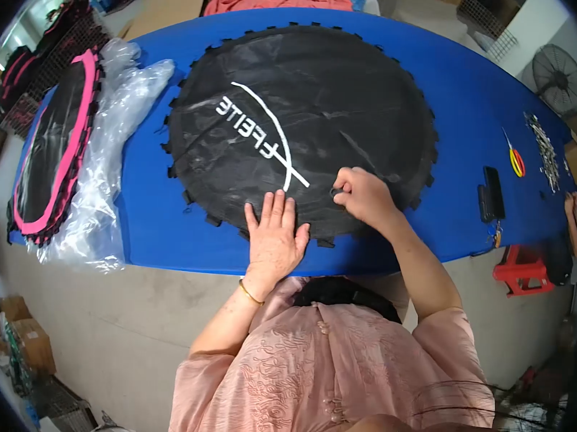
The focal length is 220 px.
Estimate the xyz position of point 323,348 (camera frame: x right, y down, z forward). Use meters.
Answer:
(0.043, 0.164, 0.238)

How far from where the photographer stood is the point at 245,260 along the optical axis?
0.444 metres

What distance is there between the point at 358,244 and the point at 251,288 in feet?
0.757

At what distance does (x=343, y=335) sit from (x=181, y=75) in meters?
0.752

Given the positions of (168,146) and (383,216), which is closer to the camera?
(383,216)

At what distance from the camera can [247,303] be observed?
0.374 metres

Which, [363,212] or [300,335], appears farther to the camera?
[363,212]

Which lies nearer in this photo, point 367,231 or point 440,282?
point 440,282

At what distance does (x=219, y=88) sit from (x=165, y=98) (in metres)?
0.166

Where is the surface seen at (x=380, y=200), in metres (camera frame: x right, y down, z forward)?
(0.150, -0.025, 0.340)

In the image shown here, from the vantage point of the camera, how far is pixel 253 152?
0.480m

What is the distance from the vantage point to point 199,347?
0.350m

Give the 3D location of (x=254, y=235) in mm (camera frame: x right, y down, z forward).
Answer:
(-65, 38, 424)

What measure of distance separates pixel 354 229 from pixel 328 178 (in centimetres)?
11.9

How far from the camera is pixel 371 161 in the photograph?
0.485m

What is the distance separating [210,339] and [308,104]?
587 millimetres

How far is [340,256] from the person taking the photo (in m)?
0.450

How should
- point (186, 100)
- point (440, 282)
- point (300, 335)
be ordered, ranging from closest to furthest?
1. point (300, 335)
2. point (440, 282)
3. point (186, 100)

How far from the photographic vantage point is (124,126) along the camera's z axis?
1.561 ft

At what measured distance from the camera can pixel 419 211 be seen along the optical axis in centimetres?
45.4

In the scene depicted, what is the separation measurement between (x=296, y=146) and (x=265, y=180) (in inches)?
4.30

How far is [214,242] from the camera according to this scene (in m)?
0.448

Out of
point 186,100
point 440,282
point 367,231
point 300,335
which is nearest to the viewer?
point 300,335
